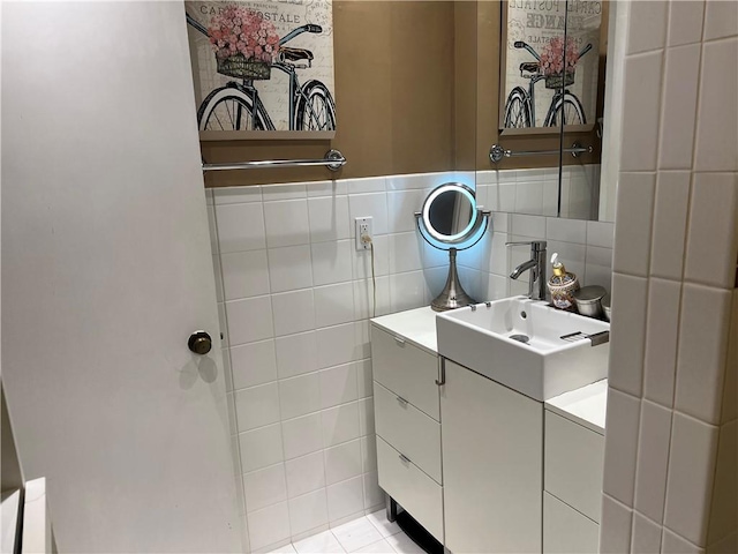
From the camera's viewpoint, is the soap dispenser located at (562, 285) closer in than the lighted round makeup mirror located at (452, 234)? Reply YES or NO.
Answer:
YES
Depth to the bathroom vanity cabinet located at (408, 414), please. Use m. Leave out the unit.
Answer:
2.29
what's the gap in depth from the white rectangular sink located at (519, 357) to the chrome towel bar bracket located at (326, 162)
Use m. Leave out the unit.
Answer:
0.42
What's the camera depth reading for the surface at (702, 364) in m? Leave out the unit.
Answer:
1.20
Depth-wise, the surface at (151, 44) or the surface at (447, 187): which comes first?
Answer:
surface at (151, 44)
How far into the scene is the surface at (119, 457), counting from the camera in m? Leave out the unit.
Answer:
1.99
